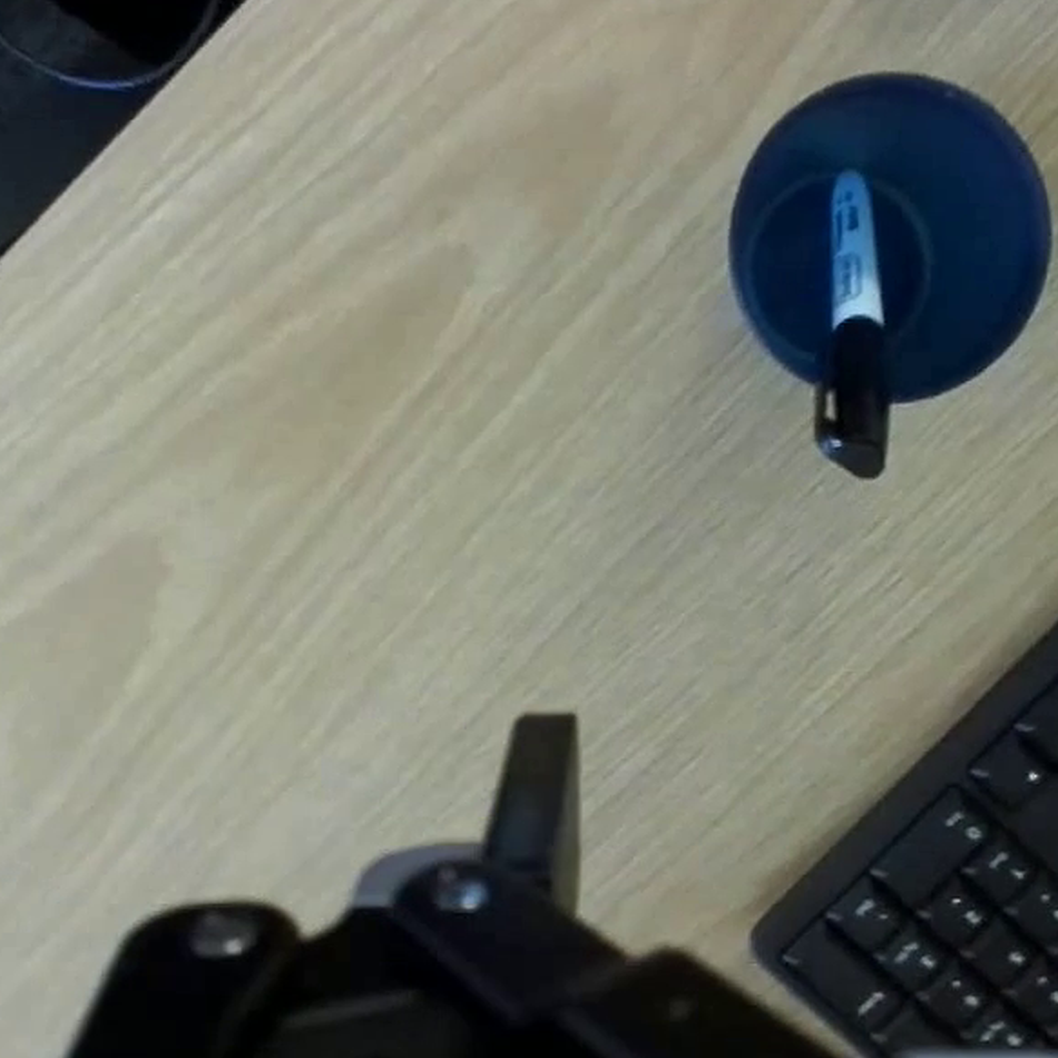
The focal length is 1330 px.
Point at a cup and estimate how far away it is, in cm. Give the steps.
Location: (951, 245)
Edges: (769, 355), (1008, 124)
Apparent size = √((1008 − 769)² + (355 − 124)²) = 332 px
Physical size ≈ 7.5 cm
Distance = focal length × physical size / apparent size = 1330 × 7.5 / 332 = 30.0 cm
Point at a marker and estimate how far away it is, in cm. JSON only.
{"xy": [857, 314], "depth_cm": 30.4}
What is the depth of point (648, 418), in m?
0.402
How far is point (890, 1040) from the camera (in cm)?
42.6
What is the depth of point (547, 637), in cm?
41.4
